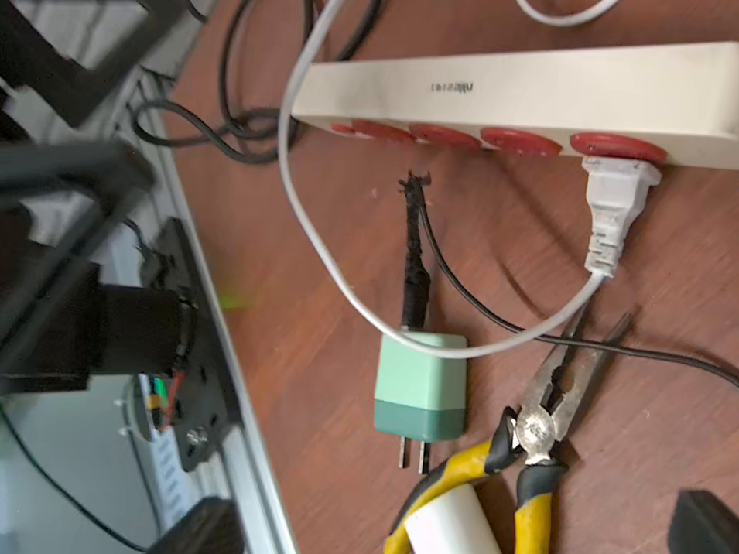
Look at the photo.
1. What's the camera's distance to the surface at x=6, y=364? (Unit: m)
The surface at x=6, y=364 sits about 0.199 m away.
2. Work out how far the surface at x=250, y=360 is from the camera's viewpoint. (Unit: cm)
Depth: 39.8 cm.
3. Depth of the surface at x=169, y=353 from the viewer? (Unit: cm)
Looks like 44.2 cm.
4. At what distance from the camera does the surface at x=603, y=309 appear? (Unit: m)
It's roughly 0.207 m from the lens.
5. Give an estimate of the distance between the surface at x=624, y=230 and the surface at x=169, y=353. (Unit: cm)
It's about 36.1 cm.
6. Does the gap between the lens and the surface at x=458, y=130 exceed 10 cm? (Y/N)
Y
